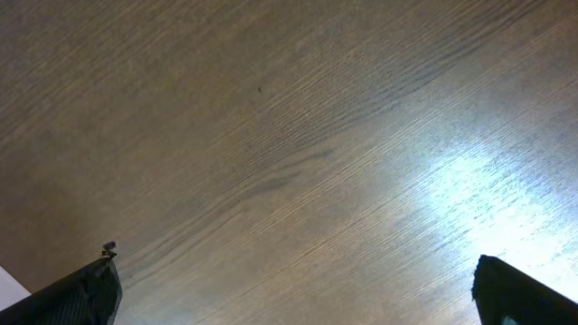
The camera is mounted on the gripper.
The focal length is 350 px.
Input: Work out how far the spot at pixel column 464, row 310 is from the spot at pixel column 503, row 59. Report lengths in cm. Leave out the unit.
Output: 26.7
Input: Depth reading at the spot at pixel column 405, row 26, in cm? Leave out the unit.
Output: 30.1
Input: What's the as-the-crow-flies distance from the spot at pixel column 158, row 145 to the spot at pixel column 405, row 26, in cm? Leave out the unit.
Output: 24.5
